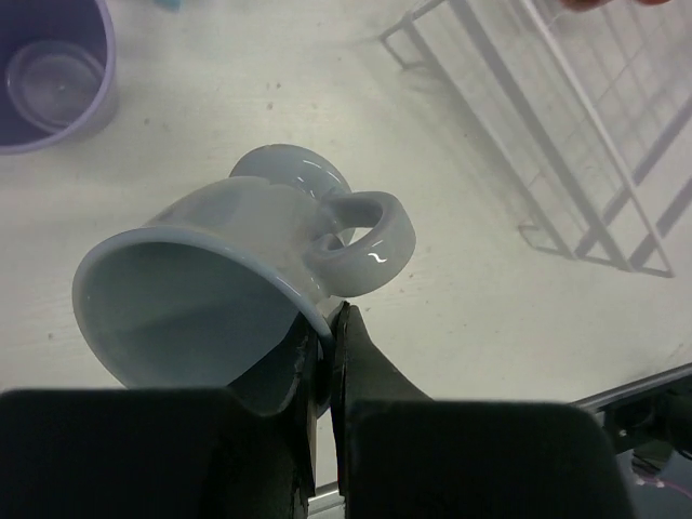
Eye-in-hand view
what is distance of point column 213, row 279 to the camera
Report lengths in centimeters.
16.2 centimeters.
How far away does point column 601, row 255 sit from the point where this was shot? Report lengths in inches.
18.5 inches.
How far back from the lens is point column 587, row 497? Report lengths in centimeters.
3.3 centimeters.
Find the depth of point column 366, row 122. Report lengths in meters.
0.338 meters.
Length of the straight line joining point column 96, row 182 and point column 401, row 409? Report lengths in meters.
0.304 meters.
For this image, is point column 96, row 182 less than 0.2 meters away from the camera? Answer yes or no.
No.
